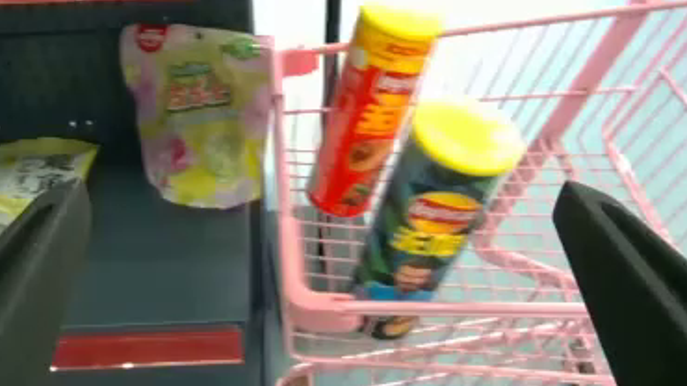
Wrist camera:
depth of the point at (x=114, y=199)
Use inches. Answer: 28.2 in
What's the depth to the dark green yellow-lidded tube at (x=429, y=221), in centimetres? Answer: 40.1 cm
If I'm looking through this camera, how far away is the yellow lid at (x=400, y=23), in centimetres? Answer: 46.2 cm
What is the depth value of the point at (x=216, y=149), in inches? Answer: 26.7 in
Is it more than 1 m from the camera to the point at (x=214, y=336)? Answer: no
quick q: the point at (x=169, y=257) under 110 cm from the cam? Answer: yes
